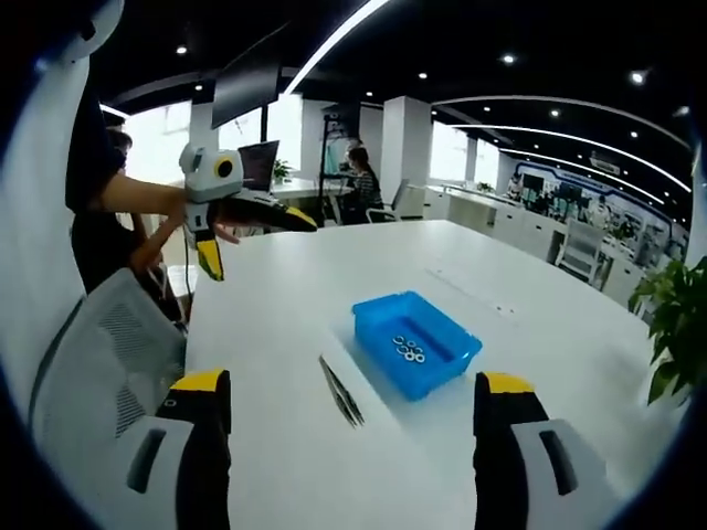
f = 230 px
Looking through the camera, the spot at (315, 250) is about 696 mm away.
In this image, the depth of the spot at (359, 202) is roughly 2559 mm.
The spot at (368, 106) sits 4093 mm from the camera.
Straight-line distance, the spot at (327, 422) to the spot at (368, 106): 5330 mm.
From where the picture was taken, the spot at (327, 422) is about 222 mm away.
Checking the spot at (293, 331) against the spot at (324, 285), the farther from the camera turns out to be the spot at (324, 285).
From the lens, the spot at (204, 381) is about 79 mm away.
